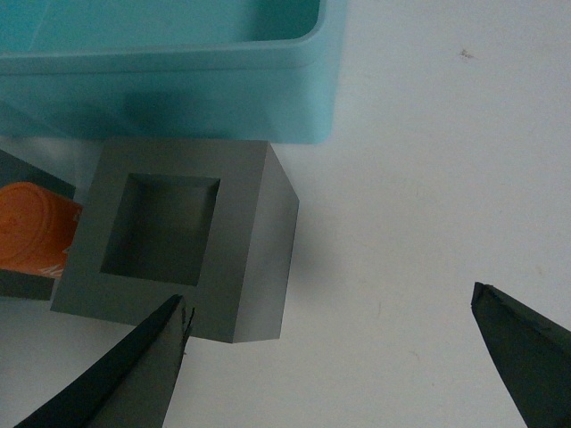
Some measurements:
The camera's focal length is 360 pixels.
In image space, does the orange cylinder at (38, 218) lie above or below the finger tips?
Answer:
above
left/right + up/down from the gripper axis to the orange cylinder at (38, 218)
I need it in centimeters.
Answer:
14.1 cm to the left and 2.5 cm down
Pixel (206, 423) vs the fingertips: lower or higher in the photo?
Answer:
lower
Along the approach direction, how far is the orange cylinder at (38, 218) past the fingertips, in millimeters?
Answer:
approx. 87 mm
